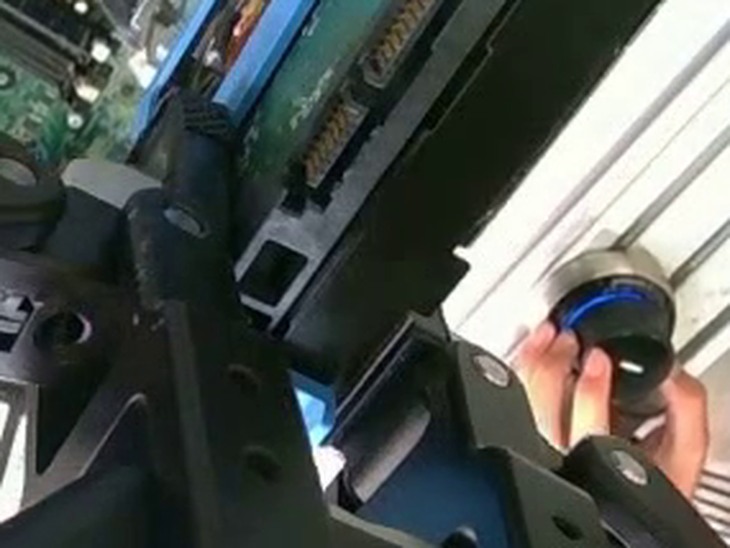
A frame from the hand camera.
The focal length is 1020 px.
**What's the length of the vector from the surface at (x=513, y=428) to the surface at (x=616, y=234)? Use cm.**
45.1 centimeters

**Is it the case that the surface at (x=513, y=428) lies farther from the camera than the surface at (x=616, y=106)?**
no

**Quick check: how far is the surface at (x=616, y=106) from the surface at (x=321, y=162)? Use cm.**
41.3 centimeters

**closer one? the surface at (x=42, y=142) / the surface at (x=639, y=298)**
the surface at (x=42, y=142)

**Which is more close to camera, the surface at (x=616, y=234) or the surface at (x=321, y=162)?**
the surface at (x=321, y=162)

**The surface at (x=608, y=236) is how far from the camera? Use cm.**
55.5 centimeters

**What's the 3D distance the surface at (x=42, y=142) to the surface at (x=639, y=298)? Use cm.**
30.7 centimeters

